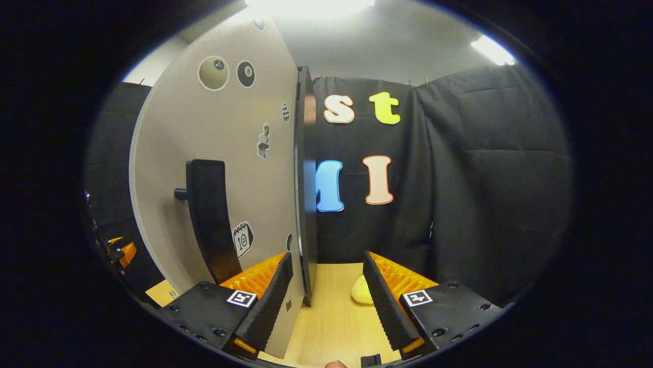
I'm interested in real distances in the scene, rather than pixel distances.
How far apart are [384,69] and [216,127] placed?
1527 mm

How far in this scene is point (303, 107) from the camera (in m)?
0.368

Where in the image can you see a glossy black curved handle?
(209, 220)

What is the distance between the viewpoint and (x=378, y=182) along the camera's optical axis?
3.009ft

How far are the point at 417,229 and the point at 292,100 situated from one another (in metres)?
0.979

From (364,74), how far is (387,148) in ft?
2.486

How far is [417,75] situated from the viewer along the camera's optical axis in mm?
928

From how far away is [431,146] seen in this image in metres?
0.863

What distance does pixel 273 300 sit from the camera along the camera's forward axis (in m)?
0.077

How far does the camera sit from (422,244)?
33.57 inches

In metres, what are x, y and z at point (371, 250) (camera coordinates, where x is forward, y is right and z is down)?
(0.919, 0.270, 0.437)

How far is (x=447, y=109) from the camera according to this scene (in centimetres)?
70.5

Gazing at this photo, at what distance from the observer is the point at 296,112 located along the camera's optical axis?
1.203ft

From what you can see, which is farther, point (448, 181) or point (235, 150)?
point (448, 181)

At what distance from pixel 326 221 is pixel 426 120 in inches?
40.04

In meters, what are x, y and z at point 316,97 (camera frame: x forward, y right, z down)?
(0.918, -0.076, -0.672)

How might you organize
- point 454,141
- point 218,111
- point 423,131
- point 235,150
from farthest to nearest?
point 423,131
point 454,141
point 235,150
point 218,111

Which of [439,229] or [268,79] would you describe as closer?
[268,79]
